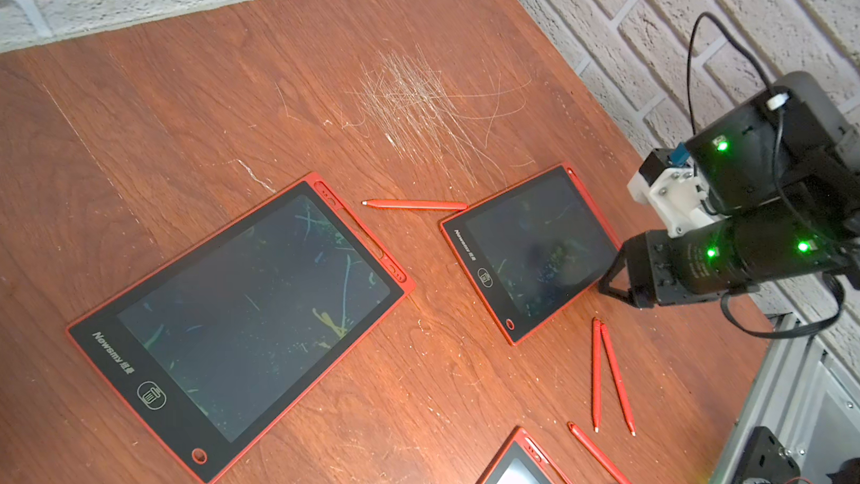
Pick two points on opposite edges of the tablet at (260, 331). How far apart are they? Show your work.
Physical size ≈ 14.2 cm
Edge pixels: (188, 250), (310, 387)
Size in pixels = √((310 − 188)² + (387 − 250)²) = 183 px
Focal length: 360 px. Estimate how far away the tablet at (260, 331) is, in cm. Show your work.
Depth = focal length × physical size ÷ size in pixels = 360 × 14.2 ÷ 183 = 27.9 cm
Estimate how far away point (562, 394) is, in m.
0.362
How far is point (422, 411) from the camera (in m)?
0.311
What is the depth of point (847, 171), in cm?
22.6
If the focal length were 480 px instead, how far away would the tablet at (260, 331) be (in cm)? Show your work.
Depth = focal length × physical size ÷ size in pixels = 480 × 14.2 ÷ 183 = 37.2 cm
